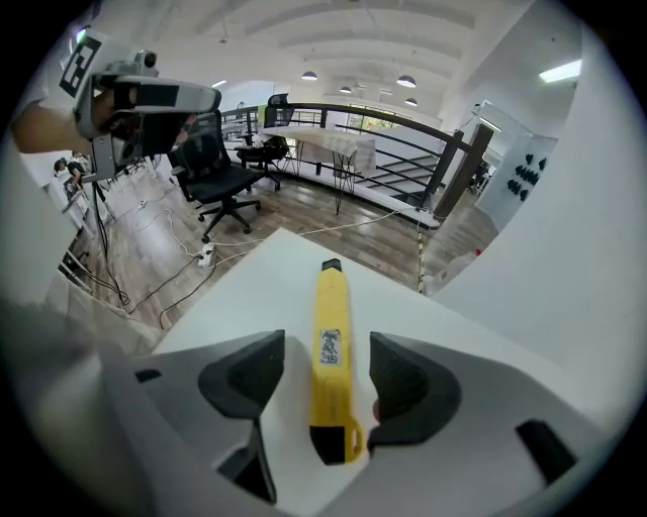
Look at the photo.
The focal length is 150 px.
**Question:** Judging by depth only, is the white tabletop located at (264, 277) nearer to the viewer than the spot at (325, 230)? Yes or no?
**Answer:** Yes

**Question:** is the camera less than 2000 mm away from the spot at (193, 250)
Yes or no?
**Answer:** Yes

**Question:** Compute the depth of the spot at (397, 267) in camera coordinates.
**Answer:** Around 123.6 cm

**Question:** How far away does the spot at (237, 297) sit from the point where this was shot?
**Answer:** Around 13.3 cm

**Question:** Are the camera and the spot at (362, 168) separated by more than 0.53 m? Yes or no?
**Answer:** Yes

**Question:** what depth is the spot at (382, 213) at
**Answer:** Around 174.7 cm

